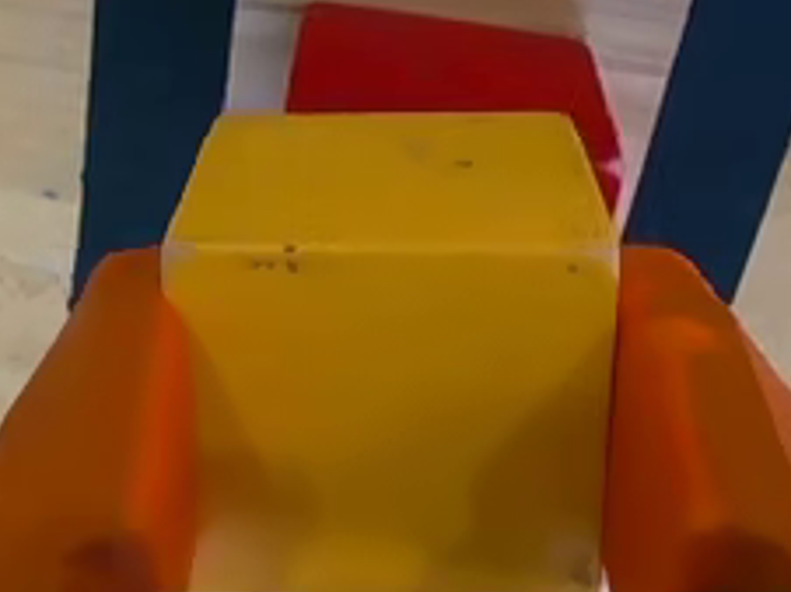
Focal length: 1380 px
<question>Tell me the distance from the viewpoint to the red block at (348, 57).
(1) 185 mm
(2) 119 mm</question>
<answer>(1)</answer>
